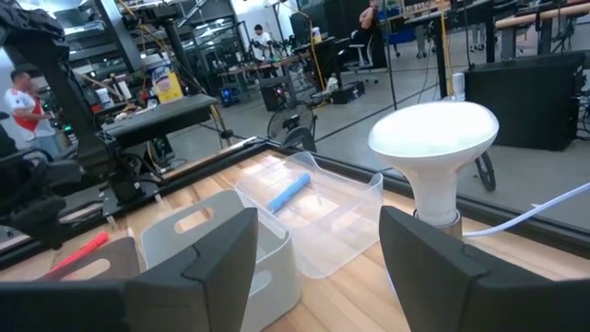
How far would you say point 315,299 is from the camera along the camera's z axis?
1.050ft

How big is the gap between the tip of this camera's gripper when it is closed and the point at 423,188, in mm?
168

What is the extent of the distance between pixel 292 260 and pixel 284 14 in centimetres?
451.9

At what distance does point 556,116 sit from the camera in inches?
70.79

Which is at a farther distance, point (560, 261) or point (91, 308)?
point (560, 261)

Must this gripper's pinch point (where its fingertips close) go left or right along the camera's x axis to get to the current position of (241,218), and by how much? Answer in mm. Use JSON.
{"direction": "left", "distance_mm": 27}

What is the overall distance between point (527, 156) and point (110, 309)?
2.404m

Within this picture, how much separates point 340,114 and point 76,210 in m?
3.092

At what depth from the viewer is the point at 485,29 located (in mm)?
2557

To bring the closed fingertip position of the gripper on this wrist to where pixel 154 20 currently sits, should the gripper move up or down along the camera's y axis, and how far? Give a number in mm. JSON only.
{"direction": "up", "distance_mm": 630}

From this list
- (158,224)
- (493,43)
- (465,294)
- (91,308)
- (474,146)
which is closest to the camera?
(91,308)

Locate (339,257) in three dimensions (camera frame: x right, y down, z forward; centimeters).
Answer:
(5.3, 10.6, 34.9)

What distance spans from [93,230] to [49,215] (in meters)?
0.296

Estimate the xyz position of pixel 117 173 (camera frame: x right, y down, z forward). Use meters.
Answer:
(-0.404, 0.015, 0.678)

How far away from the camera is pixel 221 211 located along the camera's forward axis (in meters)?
0.449

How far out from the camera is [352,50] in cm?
384.9

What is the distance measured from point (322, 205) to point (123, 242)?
295mm

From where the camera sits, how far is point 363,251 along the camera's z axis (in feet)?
1.208

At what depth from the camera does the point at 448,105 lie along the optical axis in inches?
9.49

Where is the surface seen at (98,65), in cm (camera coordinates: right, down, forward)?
(-253.0, -131.8, 381.2)

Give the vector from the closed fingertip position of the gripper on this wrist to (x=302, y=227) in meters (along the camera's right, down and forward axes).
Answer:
(-0.002, 0.044, 0.201)

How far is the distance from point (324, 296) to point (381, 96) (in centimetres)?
380.7

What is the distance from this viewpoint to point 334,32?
396.8 cm

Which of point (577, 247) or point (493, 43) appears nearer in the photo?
point (577, 247)

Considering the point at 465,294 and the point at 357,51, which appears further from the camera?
the point at 357,51

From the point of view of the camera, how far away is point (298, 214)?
19.43 inches

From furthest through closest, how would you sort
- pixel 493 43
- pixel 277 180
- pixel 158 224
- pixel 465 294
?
pixel 493 43 > pixel 277 180 > pixel 158 224 > pixel 465 294
